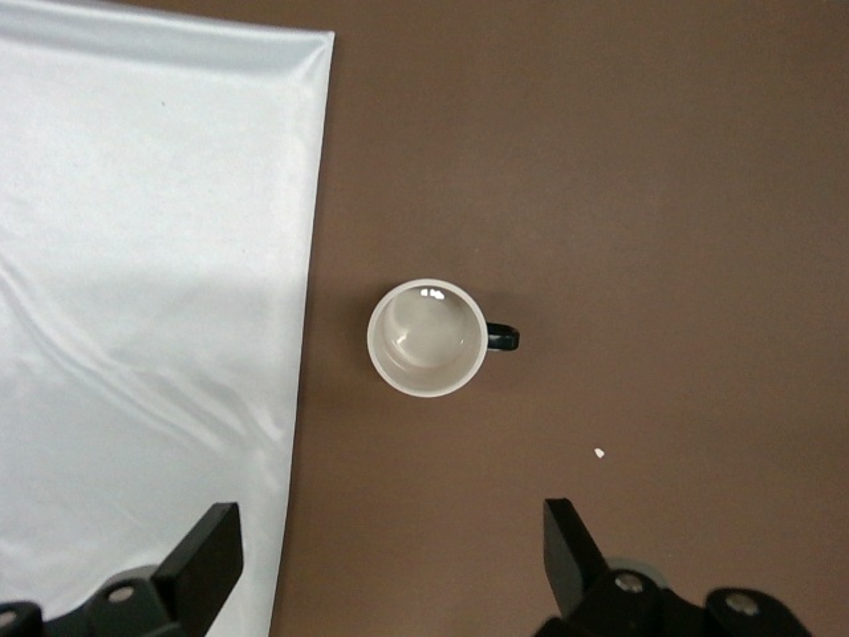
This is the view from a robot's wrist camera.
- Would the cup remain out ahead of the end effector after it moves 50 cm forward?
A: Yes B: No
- B
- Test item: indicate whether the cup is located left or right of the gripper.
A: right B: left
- A
